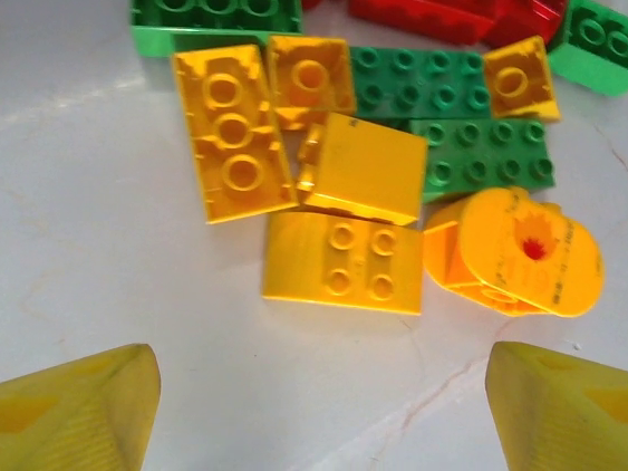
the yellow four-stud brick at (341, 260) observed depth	15.7 cm
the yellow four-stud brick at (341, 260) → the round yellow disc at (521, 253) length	6.7 cm
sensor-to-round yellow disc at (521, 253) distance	16.1 cm
